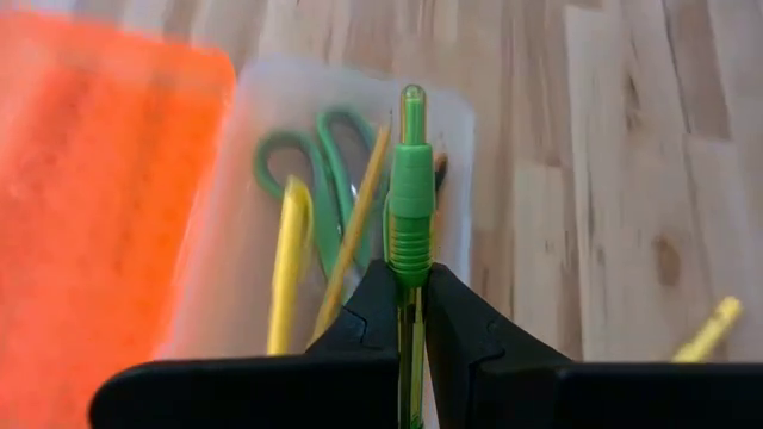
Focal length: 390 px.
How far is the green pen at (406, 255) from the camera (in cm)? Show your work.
Actual span: about 1.2 cm
Endpoints: (385, 255), (432, 257)
Apparent span = sqrt((432 - 385)^2 + (257 - 255)^2) = 47 px
Depth = focal length * actual span / apparent span = 390 * 1.2 / 47 = 10.0 cm
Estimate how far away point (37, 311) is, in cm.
19.0
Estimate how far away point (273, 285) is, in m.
0.200
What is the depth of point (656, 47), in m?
0.308
